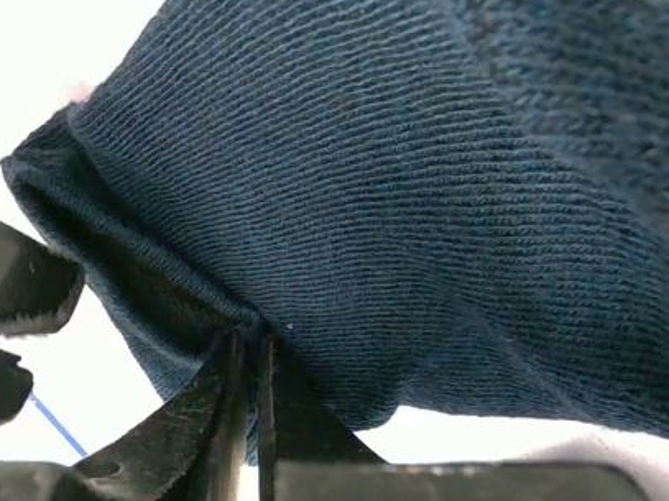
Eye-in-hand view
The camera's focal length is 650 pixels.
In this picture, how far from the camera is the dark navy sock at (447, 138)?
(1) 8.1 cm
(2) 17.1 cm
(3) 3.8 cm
1
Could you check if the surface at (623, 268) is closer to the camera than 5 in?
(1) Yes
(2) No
1
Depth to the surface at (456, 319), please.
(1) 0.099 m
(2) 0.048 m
1
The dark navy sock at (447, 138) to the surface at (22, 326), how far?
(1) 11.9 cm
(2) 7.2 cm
2
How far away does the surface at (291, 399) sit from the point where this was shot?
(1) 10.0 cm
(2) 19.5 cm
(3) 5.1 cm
1
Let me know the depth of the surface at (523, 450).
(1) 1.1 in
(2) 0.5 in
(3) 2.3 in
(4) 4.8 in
4
